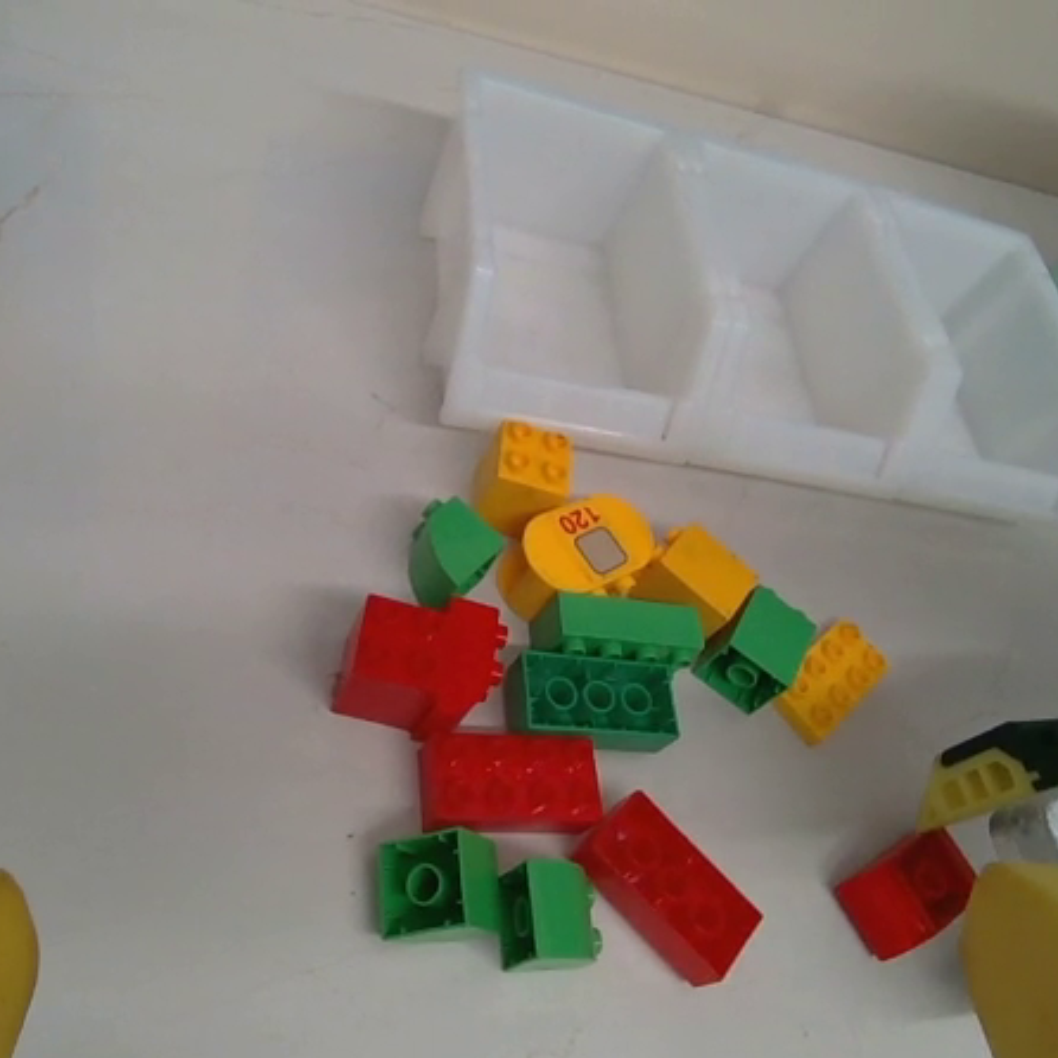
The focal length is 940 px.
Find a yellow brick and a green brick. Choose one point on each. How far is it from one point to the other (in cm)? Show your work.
Yellow brick: at (523, 475), depth ≈ 38.3 cm
Green brick: at (613, 700), depth ≈ 36.1 cm
Offset across the image ≈ 9.5 cm
Depth offset = 38.3 - 36.1 = 2.2 cm
Straight-line distance = √(offset across the image² + depth offset²) = √(9.5² + 2.2²) = 9.8 cm
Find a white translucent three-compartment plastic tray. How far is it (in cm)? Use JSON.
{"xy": [660, 295], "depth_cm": 45.9}
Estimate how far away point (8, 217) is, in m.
0.408
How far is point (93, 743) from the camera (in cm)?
31.1
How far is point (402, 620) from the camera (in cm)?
33.2
